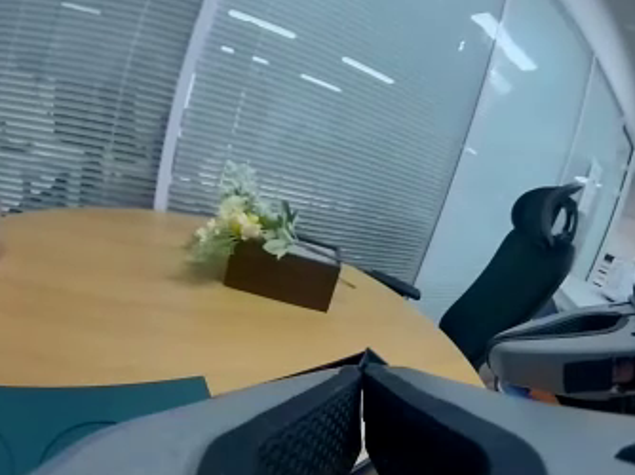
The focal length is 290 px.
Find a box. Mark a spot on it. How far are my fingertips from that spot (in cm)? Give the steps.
Where the fingertips would meet: at (367, 357), depth ≈ 11.0 cm
Box: at (301, 276), depth ≈ 50.2 cm
Forward = object depth − fingertip depth = 50.2 − 11.0 = 39.2 cm
Right of the fingertips ≈ -9.1 cm
Down from the fingertips ≈ 3.8 cm
Distance = √(forward² + right² + down²) = √(39.2² + (-9.1)² + 3.8²) = 40.4 cm
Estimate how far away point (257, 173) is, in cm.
86.5
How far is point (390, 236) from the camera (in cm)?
118.9
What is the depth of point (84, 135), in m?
0.604
